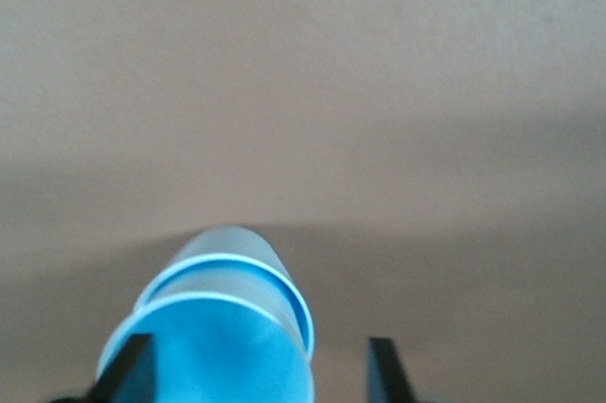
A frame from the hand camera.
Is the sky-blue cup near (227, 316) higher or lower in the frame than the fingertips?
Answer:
higher
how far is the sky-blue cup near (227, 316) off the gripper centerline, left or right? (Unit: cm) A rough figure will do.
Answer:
left 2
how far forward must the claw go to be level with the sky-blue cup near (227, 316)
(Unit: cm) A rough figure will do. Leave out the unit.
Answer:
10
